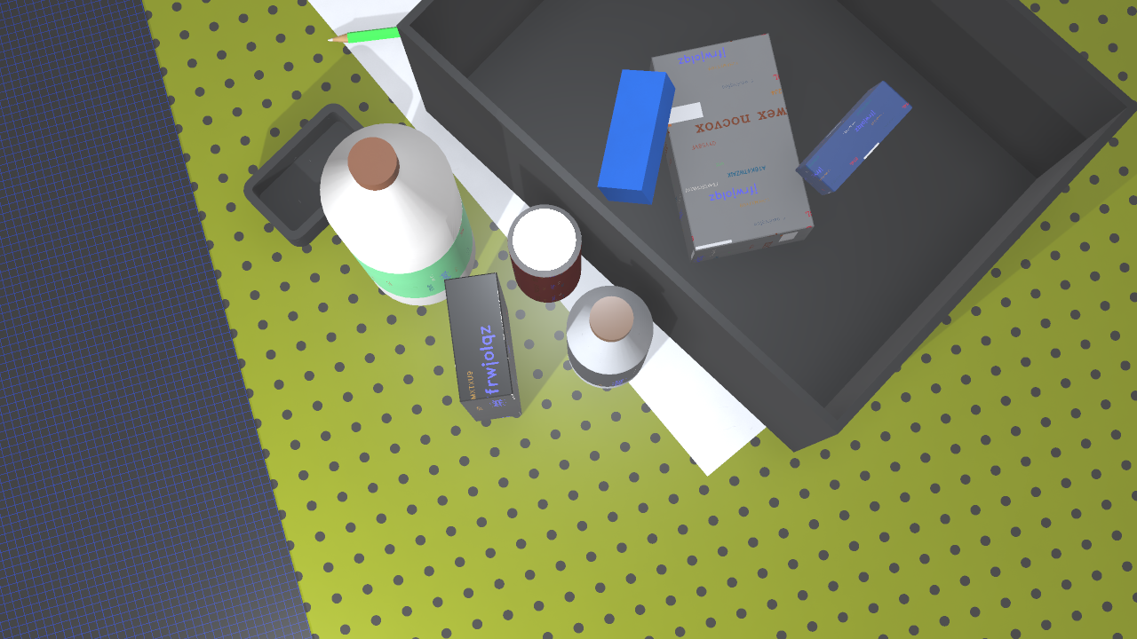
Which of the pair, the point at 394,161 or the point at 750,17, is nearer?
the point at 394,161

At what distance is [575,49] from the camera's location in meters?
1.33

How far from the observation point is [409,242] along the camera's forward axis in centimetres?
106.6

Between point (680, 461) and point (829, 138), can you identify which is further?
point (680, 461)

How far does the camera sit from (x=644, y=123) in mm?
1229

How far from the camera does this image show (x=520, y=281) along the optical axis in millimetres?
1246

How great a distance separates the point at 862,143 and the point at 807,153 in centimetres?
13.2

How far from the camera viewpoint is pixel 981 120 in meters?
1.30

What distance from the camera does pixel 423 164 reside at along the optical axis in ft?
3.44

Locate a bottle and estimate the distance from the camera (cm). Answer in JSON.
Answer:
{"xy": [608, 335], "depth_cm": 111.5}

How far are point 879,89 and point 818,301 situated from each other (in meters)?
0.19

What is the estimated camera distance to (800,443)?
122.0 centimetres

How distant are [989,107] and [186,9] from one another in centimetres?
64.4

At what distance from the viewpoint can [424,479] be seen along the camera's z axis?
1.28 metres

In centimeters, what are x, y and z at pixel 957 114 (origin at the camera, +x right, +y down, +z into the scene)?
(31.1, -16.4, 131.8)

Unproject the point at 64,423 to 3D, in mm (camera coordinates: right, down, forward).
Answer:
(-607, 126, 1980)

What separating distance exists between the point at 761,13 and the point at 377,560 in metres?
0.53

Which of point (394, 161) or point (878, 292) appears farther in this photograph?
point (878, 292)
